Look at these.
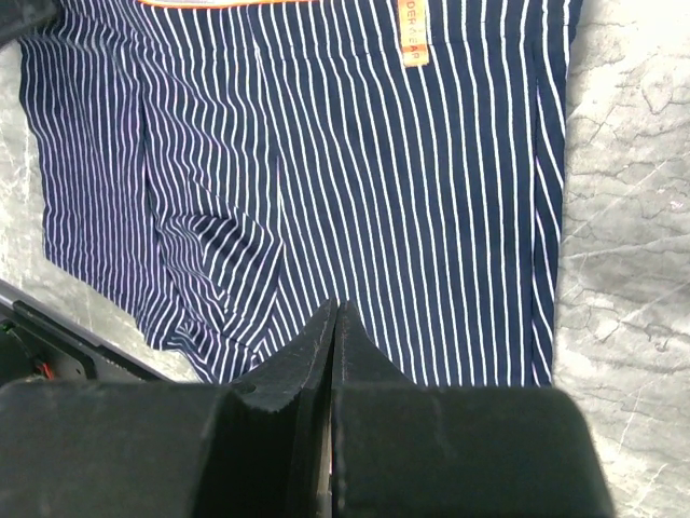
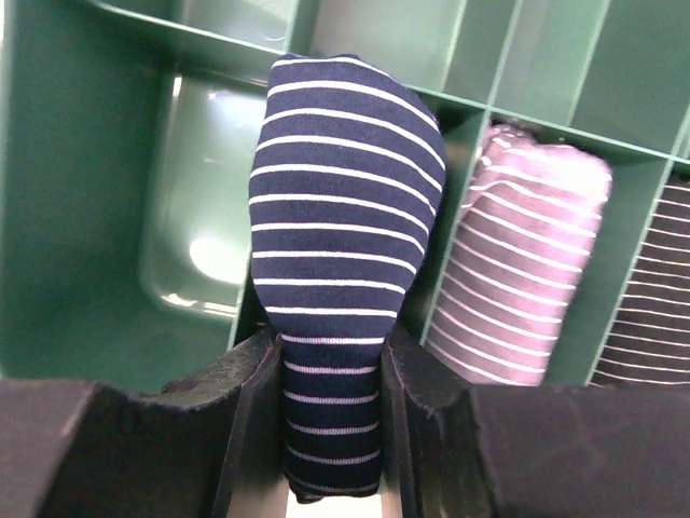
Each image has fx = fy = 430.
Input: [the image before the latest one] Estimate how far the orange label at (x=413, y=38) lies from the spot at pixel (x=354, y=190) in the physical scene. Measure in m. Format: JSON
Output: {"value_m": 0.071}
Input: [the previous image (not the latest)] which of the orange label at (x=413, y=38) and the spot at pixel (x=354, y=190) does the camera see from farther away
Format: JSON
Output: {"value": "spot at pixel (x=354, y=190)"}
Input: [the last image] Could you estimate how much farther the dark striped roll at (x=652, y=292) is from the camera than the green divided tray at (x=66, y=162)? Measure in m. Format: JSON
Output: {"value_m": 0.023}
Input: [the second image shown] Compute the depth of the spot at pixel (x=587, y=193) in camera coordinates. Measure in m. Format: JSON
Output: {"value_m": 0.135}
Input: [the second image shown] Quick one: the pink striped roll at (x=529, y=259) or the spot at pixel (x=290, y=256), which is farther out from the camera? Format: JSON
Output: {"value": "pink striped roll at (x=529, y=259)"}
